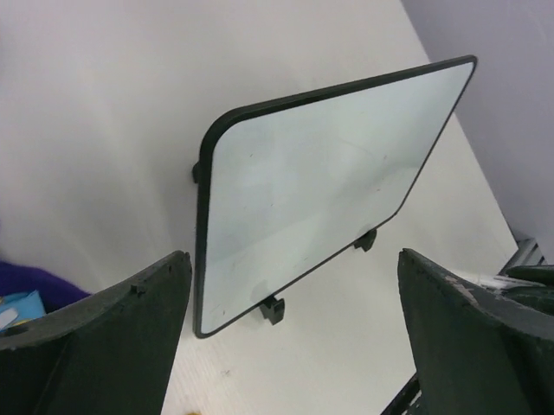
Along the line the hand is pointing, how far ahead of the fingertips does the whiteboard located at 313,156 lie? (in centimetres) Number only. 10.2
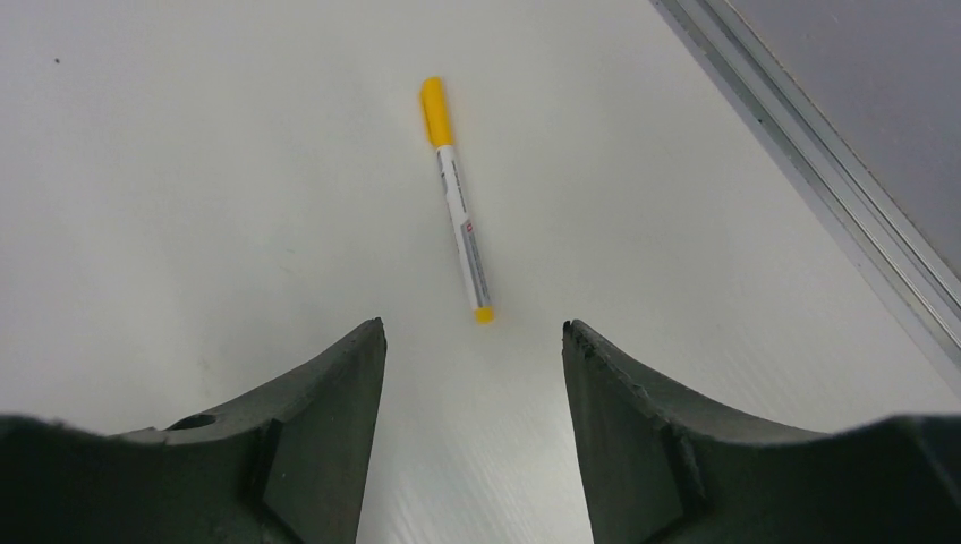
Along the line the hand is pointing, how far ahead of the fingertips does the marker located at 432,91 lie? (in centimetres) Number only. 17.4
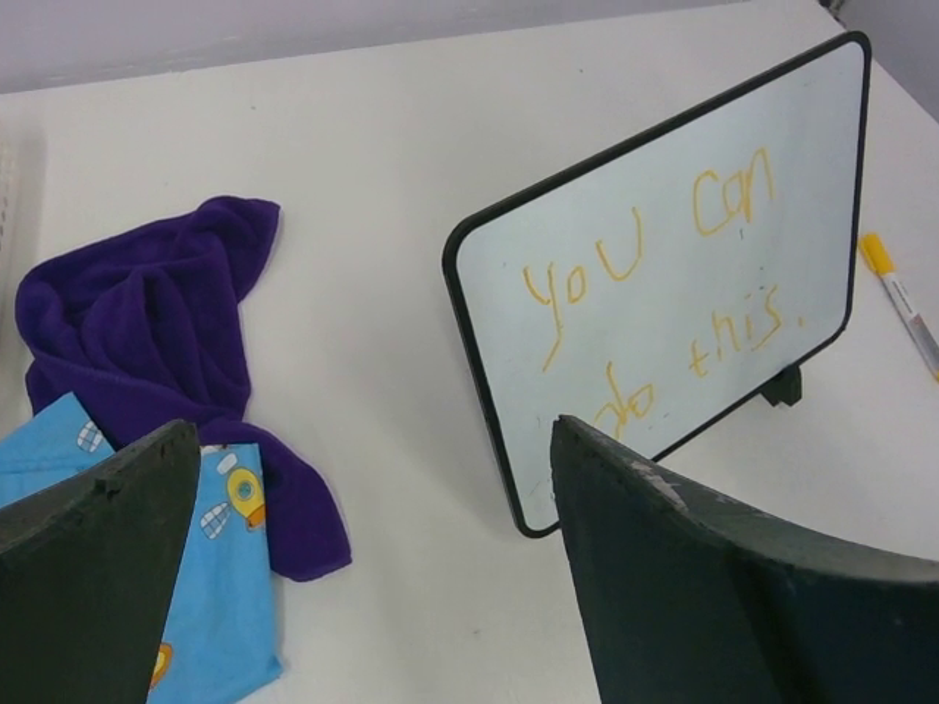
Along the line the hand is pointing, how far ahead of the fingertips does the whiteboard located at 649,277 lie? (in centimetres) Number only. 17.3
